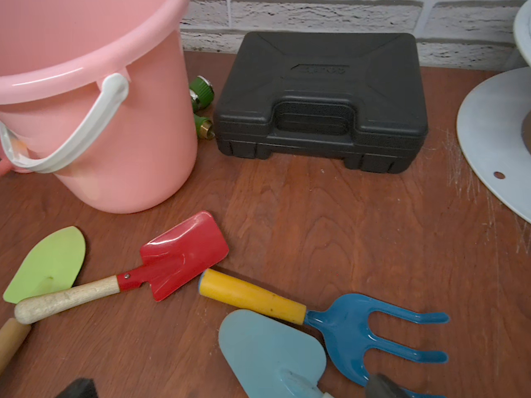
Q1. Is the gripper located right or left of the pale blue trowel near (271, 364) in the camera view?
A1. Left

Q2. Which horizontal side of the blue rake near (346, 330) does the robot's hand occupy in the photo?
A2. Left

